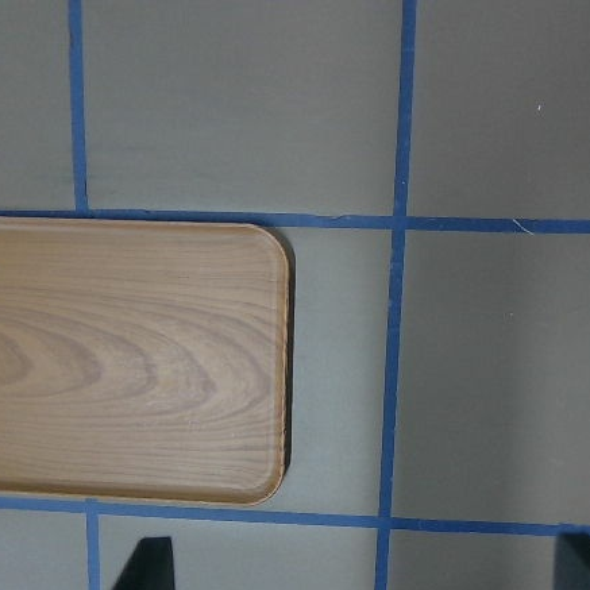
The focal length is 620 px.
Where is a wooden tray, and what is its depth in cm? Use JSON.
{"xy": [101, 358], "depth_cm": 49.4}
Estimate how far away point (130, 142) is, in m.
0.466
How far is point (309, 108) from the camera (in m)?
0.455
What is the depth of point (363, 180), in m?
0.461
